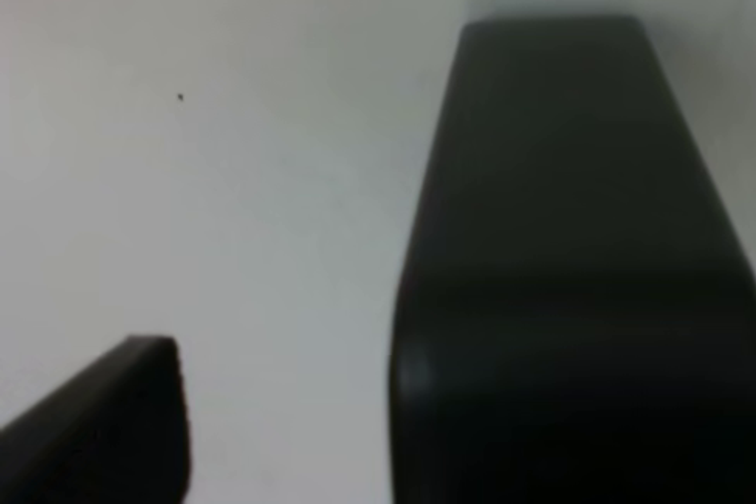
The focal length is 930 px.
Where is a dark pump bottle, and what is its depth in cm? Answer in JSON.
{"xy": [581, 273], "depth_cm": 8.3}
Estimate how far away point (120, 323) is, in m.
0.193
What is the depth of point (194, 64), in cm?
17.2
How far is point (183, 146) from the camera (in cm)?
17.8
